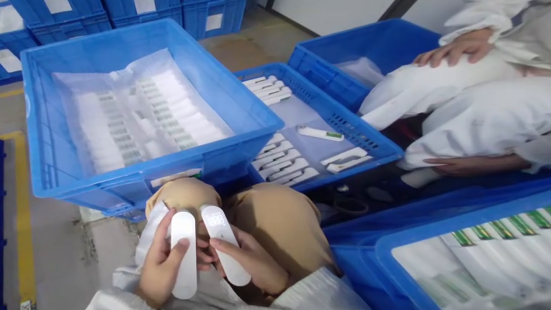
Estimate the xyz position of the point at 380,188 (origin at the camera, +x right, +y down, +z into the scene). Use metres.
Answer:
(0.360, 0.167, 1.110)

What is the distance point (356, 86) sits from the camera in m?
1.007

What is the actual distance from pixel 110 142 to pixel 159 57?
396 millimetres

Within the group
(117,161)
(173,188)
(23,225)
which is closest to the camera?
(173,188)

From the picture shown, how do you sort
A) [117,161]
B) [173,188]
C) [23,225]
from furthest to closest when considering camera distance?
1. [23,225]
2. [117,161]
3. [173,188]

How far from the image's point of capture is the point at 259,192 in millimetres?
448

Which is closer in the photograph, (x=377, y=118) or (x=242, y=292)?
(x=242, y=292)

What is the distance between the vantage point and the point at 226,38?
4.953 ft

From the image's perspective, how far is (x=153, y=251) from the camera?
0.945ft

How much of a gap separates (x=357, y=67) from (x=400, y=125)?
20.59 inches

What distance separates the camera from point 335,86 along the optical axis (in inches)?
42.93

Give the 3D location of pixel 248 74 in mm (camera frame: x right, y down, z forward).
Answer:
(-101, -437, 951)

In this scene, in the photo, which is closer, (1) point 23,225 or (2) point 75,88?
(2) point 75,88

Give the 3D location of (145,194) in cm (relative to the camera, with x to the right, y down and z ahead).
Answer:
(-30.5, 13.7, 50.0)

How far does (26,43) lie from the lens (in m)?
0.736

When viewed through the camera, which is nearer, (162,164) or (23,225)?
(162,164)

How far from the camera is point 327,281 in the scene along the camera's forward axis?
34.1 cm

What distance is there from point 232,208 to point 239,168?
151mm

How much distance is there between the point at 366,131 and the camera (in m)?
0.885

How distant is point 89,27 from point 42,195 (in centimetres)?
133.5

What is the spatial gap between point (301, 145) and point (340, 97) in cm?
39.6

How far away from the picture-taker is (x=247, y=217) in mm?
441

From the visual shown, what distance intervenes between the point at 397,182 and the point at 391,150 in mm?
316
